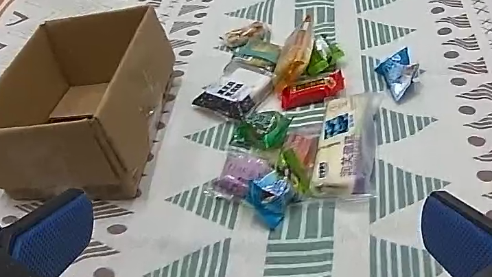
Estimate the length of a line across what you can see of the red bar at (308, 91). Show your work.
Actual span ≈ 7.1 cm
Edge pixels: (280, 100), (344, 81)
Span in pixels = √((344 - 280)² + (100 - 81)²) = 67 px
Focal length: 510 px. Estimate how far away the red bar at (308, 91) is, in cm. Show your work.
Depth = focal length × actual span / span in pixels = 510 × 7.1 / 67 = 54.0 cm
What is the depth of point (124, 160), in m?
0.434
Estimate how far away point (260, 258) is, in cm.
39.8
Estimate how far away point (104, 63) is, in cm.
60.9
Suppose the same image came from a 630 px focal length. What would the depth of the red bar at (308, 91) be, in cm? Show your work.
Depth = focal length × actual span / span in pixels = 630 × 7.1 / 67 = 66.8 cm
